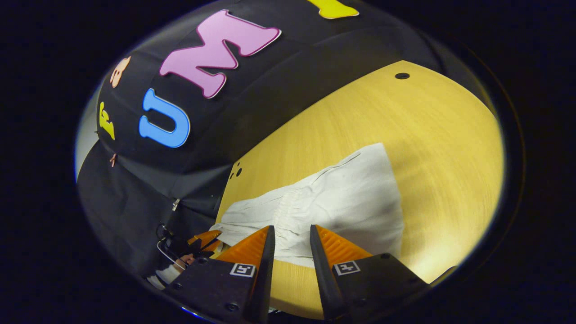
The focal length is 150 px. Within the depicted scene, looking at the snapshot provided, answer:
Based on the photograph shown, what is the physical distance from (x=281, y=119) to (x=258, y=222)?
1.527 ft

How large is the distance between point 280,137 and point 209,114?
32.4 cm

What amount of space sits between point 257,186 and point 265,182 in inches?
1.77

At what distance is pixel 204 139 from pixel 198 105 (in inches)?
8.57

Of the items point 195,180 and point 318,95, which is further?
point 195,180

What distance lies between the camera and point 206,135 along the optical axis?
1.930 ft

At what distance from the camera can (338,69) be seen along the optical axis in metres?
0.375

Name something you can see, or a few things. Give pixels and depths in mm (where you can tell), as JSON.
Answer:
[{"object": "trousers", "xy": [341, 198], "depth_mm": 234}, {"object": "worktop", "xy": [450, 149]}]

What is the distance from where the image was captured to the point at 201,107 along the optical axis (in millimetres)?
452

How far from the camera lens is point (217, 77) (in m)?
0.358

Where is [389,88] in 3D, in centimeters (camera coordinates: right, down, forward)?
(28.7, -24.9, 27.8)

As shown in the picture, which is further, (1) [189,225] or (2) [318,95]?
(1) [189,225]

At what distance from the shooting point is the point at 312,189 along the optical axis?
0.294 metres

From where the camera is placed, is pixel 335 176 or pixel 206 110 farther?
pixel 206 110

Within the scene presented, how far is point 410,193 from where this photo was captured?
0.158 metres

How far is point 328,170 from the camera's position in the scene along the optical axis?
290mm

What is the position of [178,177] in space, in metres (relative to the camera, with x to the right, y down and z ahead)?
(-0.753, 0.094, 0.771)

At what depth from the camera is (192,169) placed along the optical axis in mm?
775
